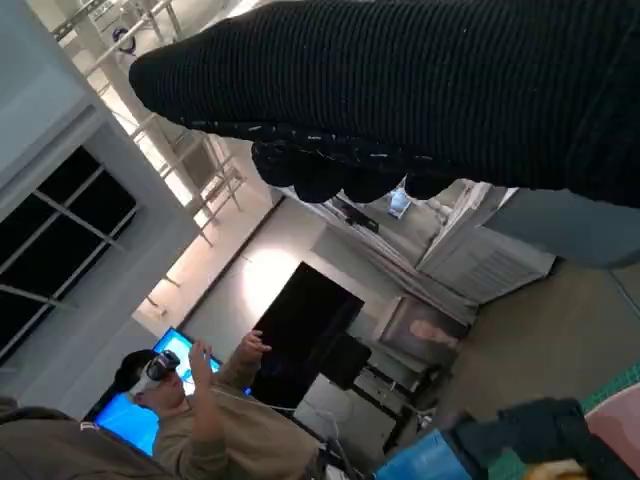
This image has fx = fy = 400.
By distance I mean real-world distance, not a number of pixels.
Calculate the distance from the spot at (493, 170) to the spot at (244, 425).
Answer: They're about 132.5 cm apart.
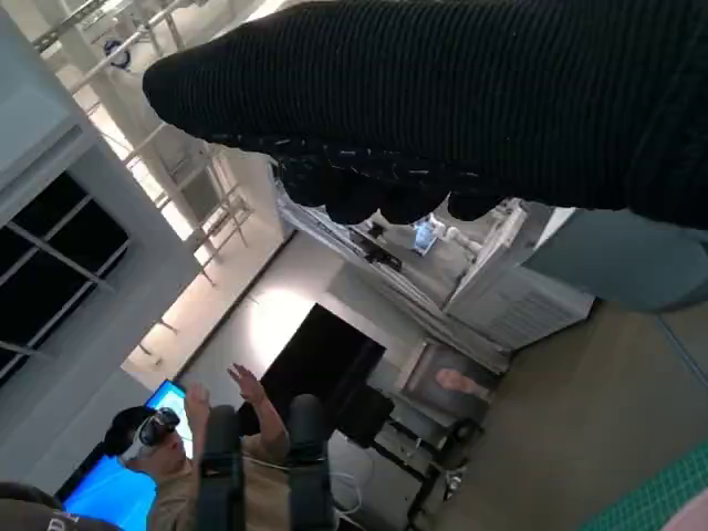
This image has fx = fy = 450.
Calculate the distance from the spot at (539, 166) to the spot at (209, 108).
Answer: They're about 5.6 cm apart.
